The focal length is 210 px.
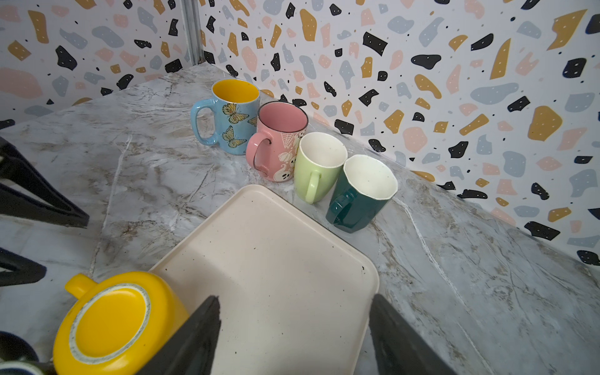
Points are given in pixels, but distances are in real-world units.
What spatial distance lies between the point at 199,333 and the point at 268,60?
0.65 metres

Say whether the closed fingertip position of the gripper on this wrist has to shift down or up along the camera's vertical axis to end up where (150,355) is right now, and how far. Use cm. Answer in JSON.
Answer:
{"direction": "down", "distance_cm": 7.6}

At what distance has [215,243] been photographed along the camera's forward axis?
320mm

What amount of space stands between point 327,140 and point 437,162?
0.33 metres

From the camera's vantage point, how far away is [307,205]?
401 mm

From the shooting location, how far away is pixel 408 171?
20.88 inches

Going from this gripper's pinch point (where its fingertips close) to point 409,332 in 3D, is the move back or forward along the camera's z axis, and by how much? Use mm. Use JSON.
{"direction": "back", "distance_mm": 24}

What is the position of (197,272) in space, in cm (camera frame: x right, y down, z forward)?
(-13.6, 11.2, 29.0)

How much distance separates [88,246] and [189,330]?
33.0 centimetres

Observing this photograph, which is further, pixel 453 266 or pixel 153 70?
pixel 153 70

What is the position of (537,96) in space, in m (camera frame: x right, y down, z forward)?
(0.427, -0.148, 0.371)

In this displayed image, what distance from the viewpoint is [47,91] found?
1.491ft

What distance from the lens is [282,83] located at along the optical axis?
2.017 feet

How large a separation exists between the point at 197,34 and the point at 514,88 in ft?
2.64

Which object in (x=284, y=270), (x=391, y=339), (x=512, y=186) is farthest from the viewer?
(x=512, y=186)

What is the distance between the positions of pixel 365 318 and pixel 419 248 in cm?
17.6

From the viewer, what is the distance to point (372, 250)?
0.36 metres

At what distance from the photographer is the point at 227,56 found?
65.6 centimetres

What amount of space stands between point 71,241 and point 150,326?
0.22 metres

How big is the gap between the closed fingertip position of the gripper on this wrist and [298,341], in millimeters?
215

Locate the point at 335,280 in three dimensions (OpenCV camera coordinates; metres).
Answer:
(0.061, 0.134, 0.318)

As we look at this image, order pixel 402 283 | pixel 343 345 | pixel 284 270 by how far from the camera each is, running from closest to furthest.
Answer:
pixel 343 345 → pixel 284 270 → pixel 402 283

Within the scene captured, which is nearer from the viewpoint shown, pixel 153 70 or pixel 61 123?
pixel 61 123

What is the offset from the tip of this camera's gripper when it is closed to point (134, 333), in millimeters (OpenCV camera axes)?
(-127, 60, 72)

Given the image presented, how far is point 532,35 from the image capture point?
33.8cm

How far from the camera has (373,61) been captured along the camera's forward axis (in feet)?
1.54

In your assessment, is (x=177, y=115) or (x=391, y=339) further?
(x=177, y=115)
